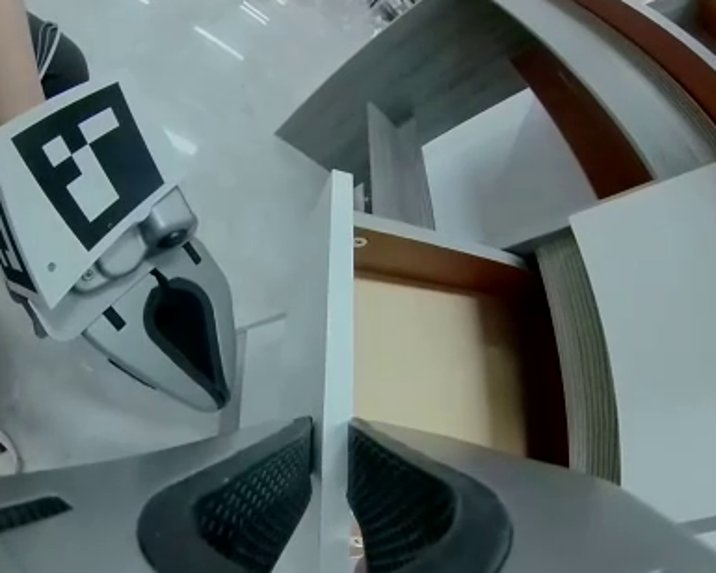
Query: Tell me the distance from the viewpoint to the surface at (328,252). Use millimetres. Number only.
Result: 129
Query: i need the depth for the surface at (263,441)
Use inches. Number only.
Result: 3.3
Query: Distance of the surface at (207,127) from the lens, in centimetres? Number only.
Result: 59.4
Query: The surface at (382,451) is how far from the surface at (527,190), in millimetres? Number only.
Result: 688
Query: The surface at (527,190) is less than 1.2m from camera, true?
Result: Yes
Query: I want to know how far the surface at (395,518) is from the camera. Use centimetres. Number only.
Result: 7.8
